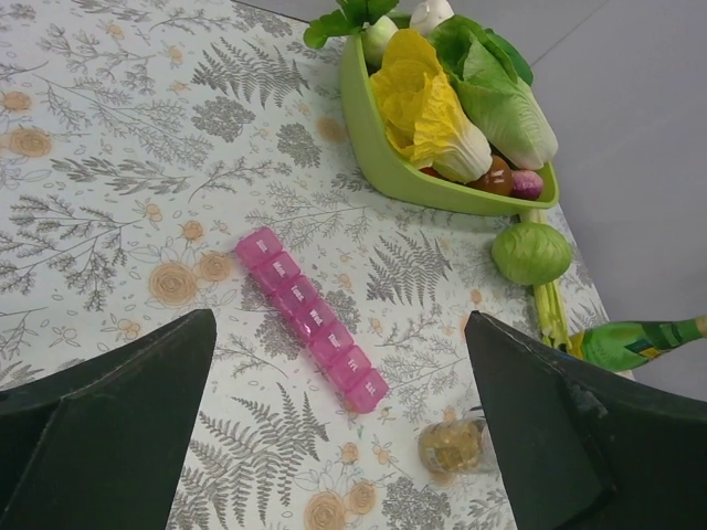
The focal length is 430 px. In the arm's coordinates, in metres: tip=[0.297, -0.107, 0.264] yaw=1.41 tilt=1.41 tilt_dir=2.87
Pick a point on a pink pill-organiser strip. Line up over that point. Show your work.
Pink pill-organiser strip: pixel (271, 265)
Where the gripper would land: (169, 420)
Gap right in the image ≈ 0.058 m
Gap up in the image ≈ 0.140 m
Image right, in the arm's axes = (cos(yaw), sin(yaw)) = (cos(1.41), sin(1.41)) = (0.160, 0.987)
Image up, in the arm's axes = (-sin(yaw), cos(yaw)) = (-0.987, 0.160)
Move = gap right × image right + gap up × image up = 0.058 × (0.160, 0.987) + 0.140 × (-0.987, 0.160) = (-0.129, 0.080) m
Goal = tip + move = (0.297, -0.107) + (-0.129, 0.080) = (0.168, -0.027) m
Distance to move = √((-0.129)² + 0.080²) = 0.152 m
Lined up to begin with (within 0.02 m)? 0.152 ≥ 0.02, so no
